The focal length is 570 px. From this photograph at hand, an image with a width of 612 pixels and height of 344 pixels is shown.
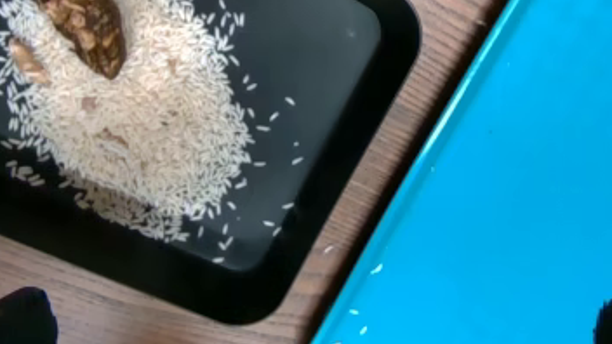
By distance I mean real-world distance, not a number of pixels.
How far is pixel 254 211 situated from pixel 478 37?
0.156 meters

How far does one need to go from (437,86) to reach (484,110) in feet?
0.105

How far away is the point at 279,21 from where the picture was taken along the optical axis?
0.286 meters

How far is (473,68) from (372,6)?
0.064 meters

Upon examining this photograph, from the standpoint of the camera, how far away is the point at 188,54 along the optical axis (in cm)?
28.5

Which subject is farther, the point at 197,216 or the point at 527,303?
the point at 527,303

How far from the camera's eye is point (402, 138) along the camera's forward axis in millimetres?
315

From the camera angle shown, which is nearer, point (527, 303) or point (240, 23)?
point (240, 23)

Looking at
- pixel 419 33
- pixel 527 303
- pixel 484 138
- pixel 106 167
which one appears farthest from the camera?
pixel 527 303

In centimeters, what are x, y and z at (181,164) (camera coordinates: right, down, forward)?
(-6.5, -0.5, 30.2)

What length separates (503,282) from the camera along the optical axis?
348 mm

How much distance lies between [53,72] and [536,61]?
256 millimetres

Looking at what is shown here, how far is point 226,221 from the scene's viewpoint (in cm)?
31.7

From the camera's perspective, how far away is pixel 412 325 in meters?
0.351

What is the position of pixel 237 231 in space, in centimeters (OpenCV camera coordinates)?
(-3.8, 3.3, 31.9)

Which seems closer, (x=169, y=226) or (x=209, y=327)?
(x=169, y=226)

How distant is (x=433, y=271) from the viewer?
342 mm

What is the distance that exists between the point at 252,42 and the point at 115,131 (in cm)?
8.3

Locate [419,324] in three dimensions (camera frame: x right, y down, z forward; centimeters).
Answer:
(7.0, 9.2, 35.1)

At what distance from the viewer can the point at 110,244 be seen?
1.022 feet

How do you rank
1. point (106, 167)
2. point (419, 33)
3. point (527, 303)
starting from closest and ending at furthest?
point (419, 33) → point (106, 167) → point (527, 303)

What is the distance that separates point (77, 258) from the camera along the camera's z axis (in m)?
0.305

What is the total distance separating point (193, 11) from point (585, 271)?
28.0 cm
